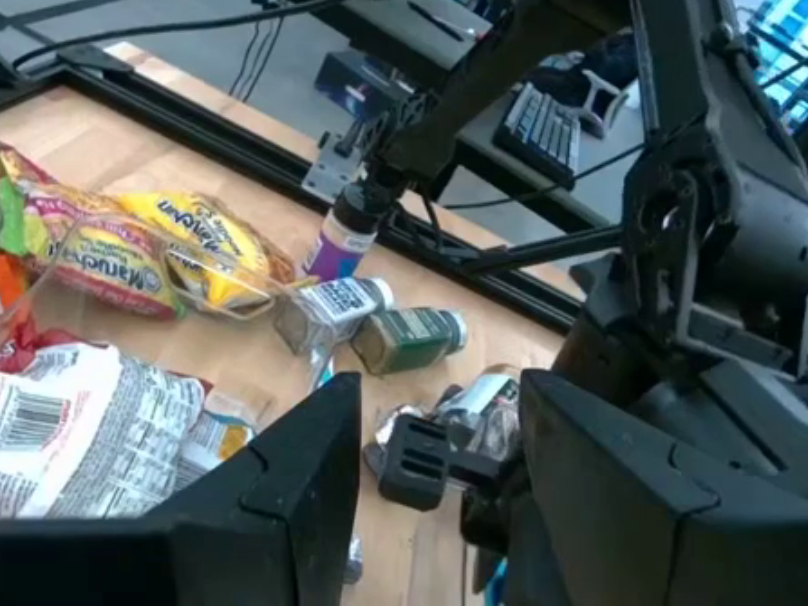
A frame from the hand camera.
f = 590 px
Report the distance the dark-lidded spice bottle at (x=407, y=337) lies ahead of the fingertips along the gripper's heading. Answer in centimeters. 36.5 cm.
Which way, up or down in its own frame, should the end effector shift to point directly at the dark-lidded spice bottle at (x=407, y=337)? Down.
